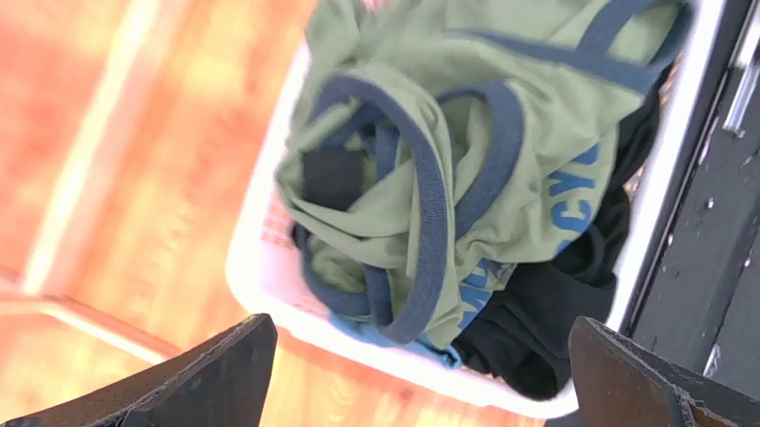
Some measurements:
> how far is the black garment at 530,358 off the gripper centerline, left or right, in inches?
right: 2.8 inches
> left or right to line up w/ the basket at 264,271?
left
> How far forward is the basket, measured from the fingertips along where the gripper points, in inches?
6.0 inches
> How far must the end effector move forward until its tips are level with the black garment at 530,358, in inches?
3.7 inches
